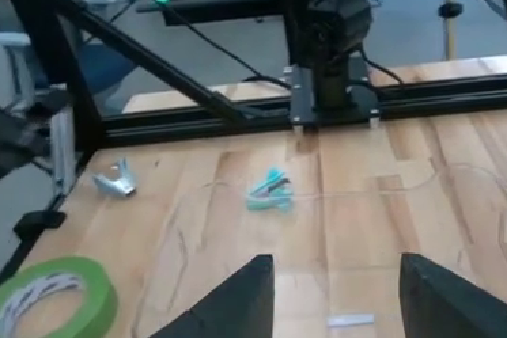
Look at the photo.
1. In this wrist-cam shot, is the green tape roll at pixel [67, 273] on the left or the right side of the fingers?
left
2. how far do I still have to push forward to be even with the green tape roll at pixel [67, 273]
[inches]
about 11.2 in
